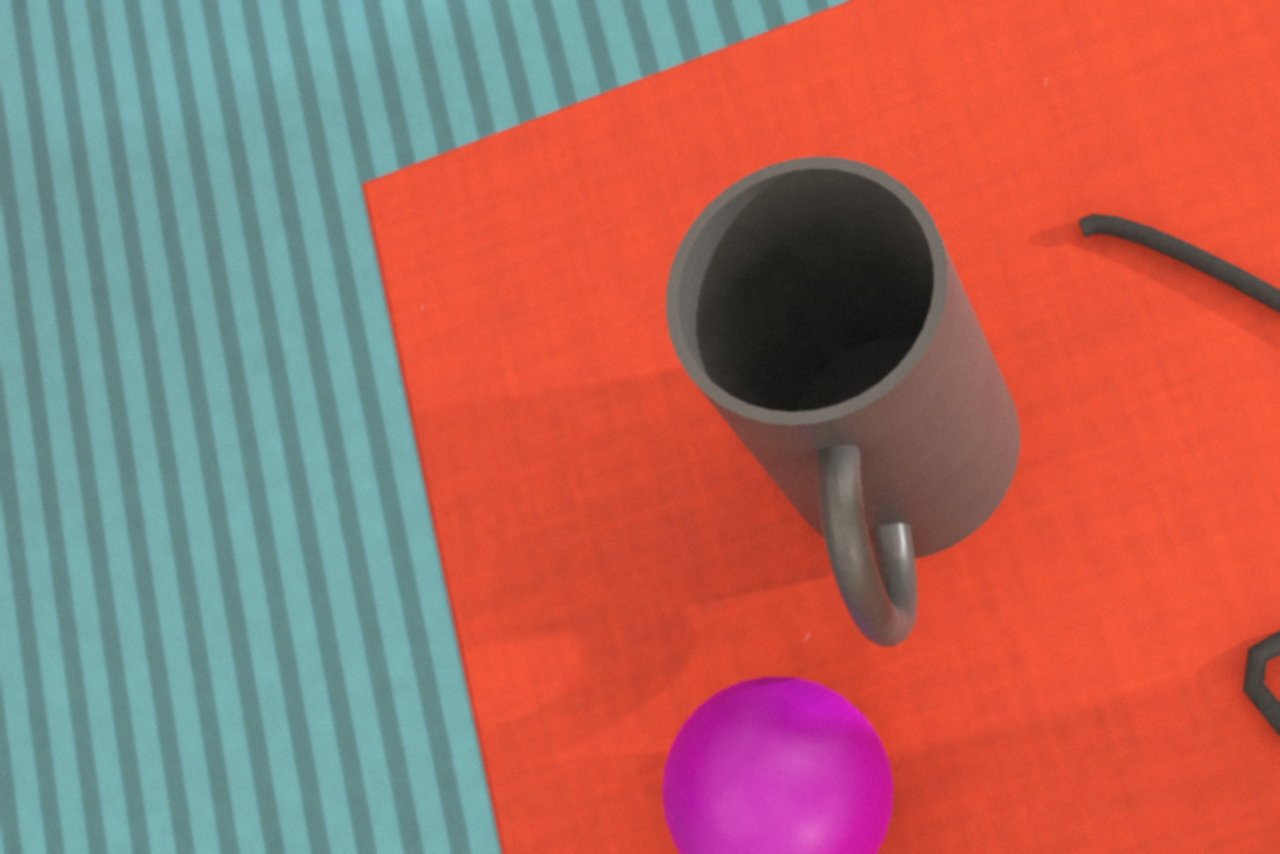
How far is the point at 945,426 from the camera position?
531 mm

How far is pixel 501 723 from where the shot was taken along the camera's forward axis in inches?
24.30

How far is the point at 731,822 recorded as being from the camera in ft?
1.750

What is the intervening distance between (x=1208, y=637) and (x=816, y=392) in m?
0.123

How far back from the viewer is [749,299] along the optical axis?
561 millimetres

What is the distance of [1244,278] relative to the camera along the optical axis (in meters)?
0.590

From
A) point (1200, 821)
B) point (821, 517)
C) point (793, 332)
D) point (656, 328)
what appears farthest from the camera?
point (656, 328)

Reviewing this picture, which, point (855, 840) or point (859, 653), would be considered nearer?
point (855, 840)

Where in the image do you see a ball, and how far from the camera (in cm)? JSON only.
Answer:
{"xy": [777, 774], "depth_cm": 53.2}

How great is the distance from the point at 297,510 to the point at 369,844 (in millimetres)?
213

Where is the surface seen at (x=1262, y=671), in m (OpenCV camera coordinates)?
(0.153, 0.060, 0.557)

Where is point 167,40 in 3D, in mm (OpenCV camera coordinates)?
(-319, -261, 1530)

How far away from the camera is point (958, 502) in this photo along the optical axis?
22.52 inches

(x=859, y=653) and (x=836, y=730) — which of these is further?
(x=859, y=653)

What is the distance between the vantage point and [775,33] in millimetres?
662

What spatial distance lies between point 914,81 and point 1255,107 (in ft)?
0.310

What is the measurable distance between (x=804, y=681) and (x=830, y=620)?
4.5 cm

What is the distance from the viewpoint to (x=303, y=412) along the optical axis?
55.25 inches
